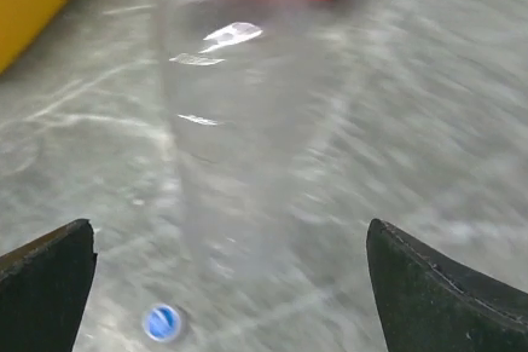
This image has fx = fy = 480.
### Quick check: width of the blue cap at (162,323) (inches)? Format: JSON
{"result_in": 1.2}

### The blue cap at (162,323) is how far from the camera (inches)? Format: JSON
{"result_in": 15.1}

